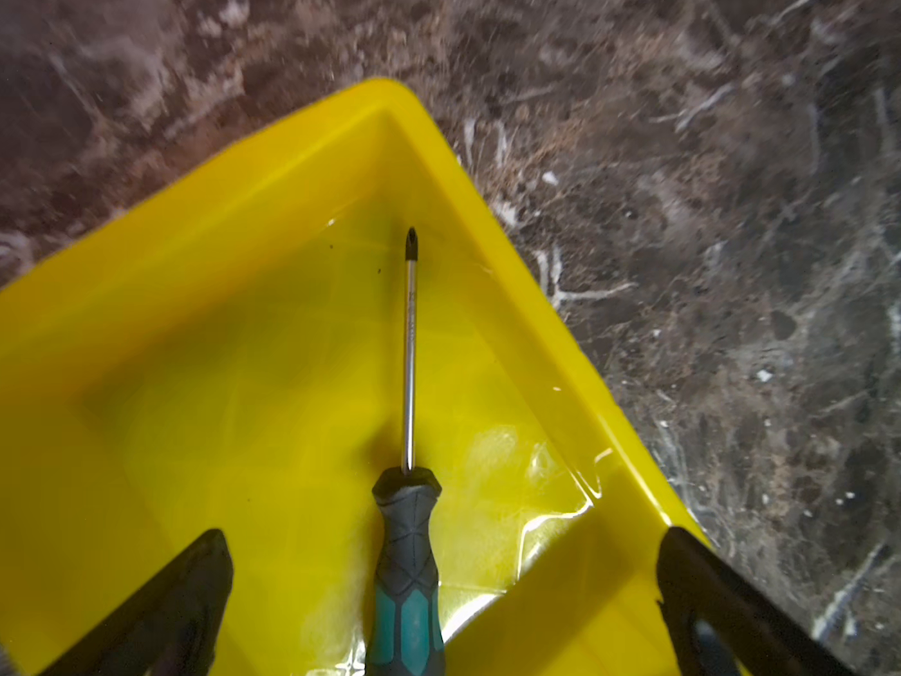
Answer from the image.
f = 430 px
planar end effector move to the screwdriver: 1.4 centimetres to the left and 8.4 centimetres down
gripper lateral delta to the yellow bin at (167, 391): 11.0 centimetres to the left
the yellow bin approach depth from the jaw tips: 7.6 centimetres
remaining stroke from the gripper tips to the screwdriver: 2.6 centimetres
